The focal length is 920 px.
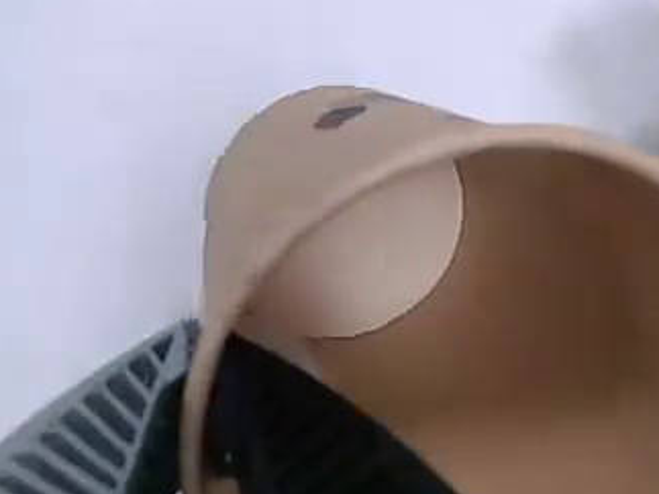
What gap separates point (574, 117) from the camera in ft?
0.785

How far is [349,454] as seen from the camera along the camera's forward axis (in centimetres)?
10.8

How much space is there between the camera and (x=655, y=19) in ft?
0.751

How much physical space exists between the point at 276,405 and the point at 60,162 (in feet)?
0.842

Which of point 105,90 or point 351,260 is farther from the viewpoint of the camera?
point 105,90

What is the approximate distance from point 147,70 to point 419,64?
0.112m

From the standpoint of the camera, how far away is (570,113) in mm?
240

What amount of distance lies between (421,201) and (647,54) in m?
0.069

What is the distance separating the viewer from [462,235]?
215 millimetres

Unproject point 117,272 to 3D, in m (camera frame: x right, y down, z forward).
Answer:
(-0.076, 0.009, 0.328)

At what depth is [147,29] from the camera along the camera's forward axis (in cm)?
32.9

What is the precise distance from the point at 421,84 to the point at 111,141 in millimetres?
129

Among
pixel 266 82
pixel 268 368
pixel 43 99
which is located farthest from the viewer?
pixel 43 99

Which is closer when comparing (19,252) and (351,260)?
(351,260)

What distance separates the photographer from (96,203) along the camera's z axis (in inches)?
13.29

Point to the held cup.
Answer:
(523,331)

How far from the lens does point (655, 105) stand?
229 millimetres

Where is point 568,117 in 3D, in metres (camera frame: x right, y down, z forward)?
(0.061, -0.033, 0.240)
